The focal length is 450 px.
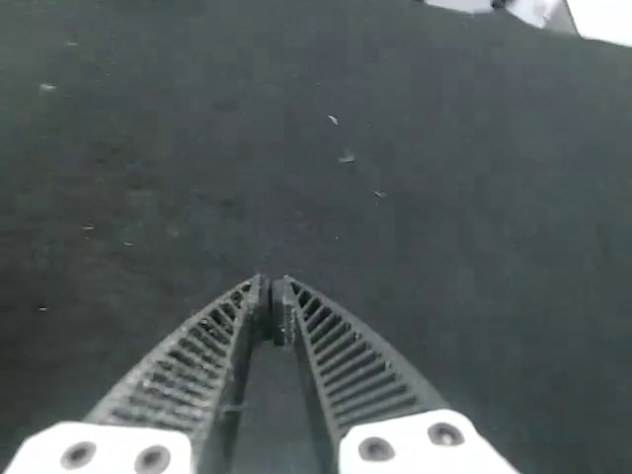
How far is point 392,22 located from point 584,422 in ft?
1.00

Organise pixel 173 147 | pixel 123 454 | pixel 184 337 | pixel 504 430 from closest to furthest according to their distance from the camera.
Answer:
pixel 123 454, pixel 184 337, pixel 504 430, pixel 173 147

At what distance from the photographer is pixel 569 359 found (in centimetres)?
21.3

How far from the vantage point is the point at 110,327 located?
0.20 m

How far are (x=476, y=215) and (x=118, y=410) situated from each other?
0.22 meters

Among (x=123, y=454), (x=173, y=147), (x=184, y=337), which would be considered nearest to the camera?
(x=123, y=454)

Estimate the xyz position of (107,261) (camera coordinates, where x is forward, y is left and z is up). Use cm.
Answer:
(22.2, 10.0, -1.5)

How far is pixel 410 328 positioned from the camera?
21.5 centimetres

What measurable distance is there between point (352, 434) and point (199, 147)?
0.22m

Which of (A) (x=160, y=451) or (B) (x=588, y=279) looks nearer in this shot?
(A) (x=160, y=451)

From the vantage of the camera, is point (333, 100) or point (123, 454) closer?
point (123, 454)

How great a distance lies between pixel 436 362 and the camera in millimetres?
207

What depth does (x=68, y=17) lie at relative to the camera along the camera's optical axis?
0.33m

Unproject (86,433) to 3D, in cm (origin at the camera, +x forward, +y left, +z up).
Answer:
(7.3, 3.6, -3.3)

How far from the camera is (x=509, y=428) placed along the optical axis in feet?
0.64

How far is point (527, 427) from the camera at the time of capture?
0.20 m

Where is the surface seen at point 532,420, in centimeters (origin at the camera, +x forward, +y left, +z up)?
(19.7, -9.7, -8.3)

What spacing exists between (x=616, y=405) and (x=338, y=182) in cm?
17.4

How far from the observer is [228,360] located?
0.10m

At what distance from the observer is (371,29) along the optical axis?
0.35 meters

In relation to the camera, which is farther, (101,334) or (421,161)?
(421,161)

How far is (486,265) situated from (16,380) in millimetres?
228

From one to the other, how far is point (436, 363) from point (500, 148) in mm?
154
